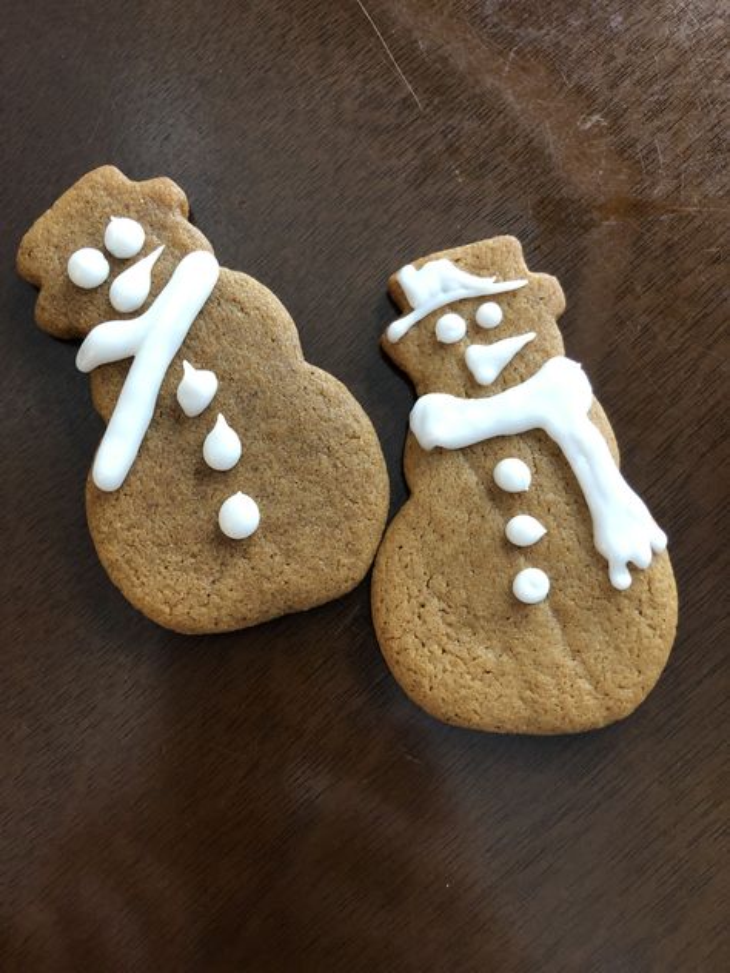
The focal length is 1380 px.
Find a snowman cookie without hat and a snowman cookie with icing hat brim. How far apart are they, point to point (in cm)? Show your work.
Snowman cookie without hat: pixel (202, 416), depth ≈ 27.8 cm
Snowman cookie with icing hat brim: pixel (512, 514), depth ≈ 28.1 cm
Offset across the image ≈ 6.6 cm
Depth offset = 28.1 - 27.8 = 0.3 cm
Straight-line distance = √(offset across the image² + depth offset²) = √(6.6² + 0.3²) = 6.6 cm
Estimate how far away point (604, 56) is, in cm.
29.9
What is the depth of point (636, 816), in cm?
28.9
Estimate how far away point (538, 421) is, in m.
0.279
